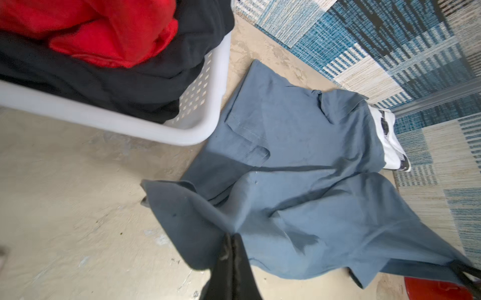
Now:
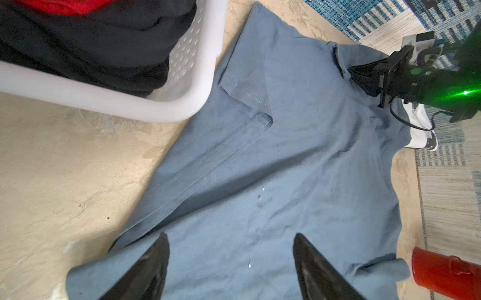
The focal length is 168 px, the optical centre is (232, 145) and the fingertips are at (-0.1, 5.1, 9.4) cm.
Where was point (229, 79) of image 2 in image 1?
[233, 118]
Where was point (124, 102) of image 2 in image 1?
[157, 130]
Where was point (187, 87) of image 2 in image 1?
[201, 120]
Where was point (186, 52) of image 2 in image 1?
[196, 92]
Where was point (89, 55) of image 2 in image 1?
[127, 96]
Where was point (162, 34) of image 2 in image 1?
[181, 80]
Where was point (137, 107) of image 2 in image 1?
[166, 134]
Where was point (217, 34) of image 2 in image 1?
[222, 78]
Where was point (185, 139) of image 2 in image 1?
[197, 165]
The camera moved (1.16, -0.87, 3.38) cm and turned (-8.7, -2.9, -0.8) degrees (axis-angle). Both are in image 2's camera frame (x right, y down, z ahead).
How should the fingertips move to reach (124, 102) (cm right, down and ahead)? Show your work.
Same point in image 1: (157, 130)
Lens distortion: small
With the camera's turn undone = (157, 130) rotated by (8.7, 2.9, 0.8) degrees = (166, 103)
Shift in x = 166 − 124 = 42 px
Pixels from centre = 166 − 232 = -66 px
Depth = (focal length × move right − pixels from centre × move ahead) ÷ shift = (168 × 1.16 − (-66) × 3.38) ÷ 42 = (194.88 − (-223.08)) ÷ 42 = 417.96 ÷ 42 = 10.0 cm
Right of the camera = (x − centre x) × depth ÷ focal length = (124 − 232) × 10.0 ÷ 168 = -6.4 cm
Down from the camera = (y − centre y) × depth ÷ focal length = (102 − 145) × 10.0 ÷ 168 = -2.6 cm
From the fingertips = (right, down, depth) − fingertips = (-6.4, -2.6, 10.0) − (-0.1, 5.1, 9.4) = (-6.3, -7.7, 0.6) cm
Between the fingers? no
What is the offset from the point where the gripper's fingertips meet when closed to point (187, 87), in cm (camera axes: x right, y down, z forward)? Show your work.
Same point in image 1: (201, 120)
Lens distortion: small
With the camera's turn undone = (201, 120) rotated by (8.7, 2.9, 0.8) degrees = (209, 93)
Shift in x = 209 − 187 = 22 px
Pixels from centre = 209 − 232 = -23 px
Depth = (focal length × move right − pixels from centre × move ahead) ÷ shift = (168 × 1.16 − (-23) × 3.38) ÷ 22 = (194.88 − (-77.74)) ÷ 22 = 272.62 ÷ 22 = 12.4 cm
Right of the camera ≈ -3.3 cm
Down from the camera ≈ -4.0 cm
From the fingertips = (right, down, depth) − fingertips = (-3.3, -4.0, 12.4) − (-0.1, 5.1, 9.4) = (-3.2, -9.1, 3.0) cm
Between the fingers? no
